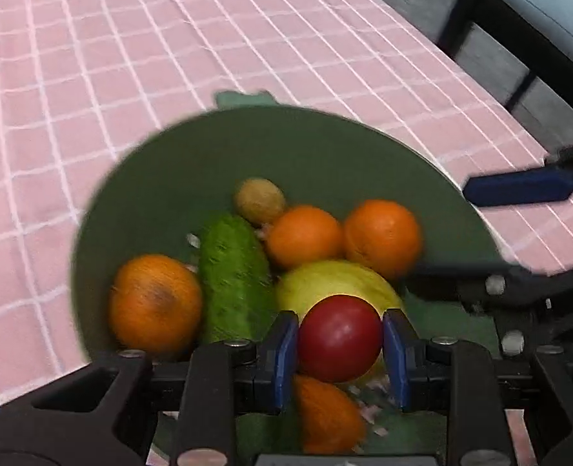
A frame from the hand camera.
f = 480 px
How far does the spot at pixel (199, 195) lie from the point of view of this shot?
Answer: Judging by eye, the spot at pixel (199, 195) is 252 mm from the camera.
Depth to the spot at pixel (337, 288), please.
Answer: Relative to the camera, the spot at pixel (337, 288) sits at a depth of 212 mm.
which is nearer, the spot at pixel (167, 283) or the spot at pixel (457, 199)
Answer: Out of the spot at pixel (167, 283) and the spot at pixel (457, 199), closest to the camera is the spot at pixel (167, 283).
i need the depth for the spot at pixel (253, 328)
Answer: The camera sees the spot at pixel (253, 328) at a depth of 192 mm.
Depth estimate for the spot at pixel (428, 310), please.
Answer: Seen from the camera, the spot at pixel (428, 310) lies at a depth of 244 mm.
